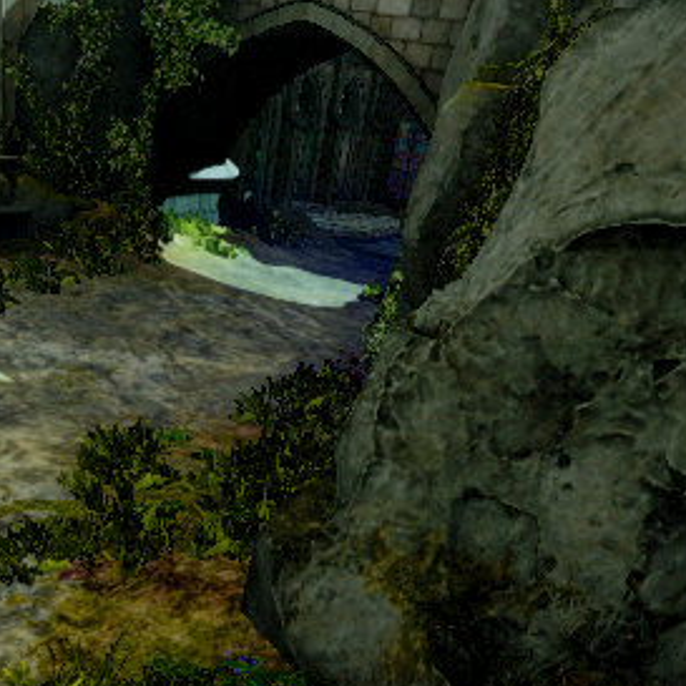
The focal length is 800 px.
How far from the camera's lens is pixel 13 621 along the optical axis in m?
5.67

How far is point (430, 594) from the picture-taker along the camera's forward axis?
4.91m

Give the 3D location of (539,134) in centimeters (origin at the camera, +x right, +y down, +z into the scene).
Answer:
(127, -136, 597)

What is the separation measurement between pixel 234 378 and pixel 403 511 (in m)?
7.20

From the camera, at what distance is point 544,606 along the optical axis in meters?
4.73

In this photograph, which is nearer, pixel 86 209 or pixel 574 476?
pixel 574 476

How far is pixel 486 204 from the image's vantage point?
10.9 metres

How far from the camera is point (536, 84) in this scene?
10.4 meters

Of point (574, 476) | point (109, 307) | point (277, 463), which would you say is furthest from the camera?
point (109, 307)

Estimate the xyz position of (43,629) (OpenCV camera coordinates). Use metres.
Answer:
(-2.25, 2.16, 5.57)

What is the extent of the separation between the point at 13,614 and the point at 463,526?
347cm

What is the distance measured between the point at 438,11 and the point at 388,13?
0.96 meters

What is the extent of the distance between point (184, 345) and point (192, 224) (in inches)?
315

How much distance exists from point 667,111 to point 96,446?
6204 millimetres

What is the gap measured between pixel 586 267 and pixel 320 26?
12.8m

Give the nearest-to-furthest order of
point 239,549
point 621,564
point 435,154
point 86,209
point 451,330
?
point 621,564 < point 451,330 < point 239,549 < point 435,154 < point 86,209

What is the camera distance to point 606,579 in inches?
184

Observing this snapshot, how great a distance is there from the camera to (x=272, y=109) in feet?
92.5

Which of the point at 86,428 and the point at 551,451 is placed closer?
the point at 551,451

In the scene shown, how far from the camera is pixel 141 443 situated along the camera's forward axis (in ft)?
28.7

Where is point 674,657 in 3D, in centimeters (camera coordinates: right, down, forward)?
(164, 161, 421)

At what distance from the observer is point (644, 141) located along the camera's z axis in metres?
5.12

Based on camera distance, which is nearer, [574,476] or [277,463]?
[574,476]
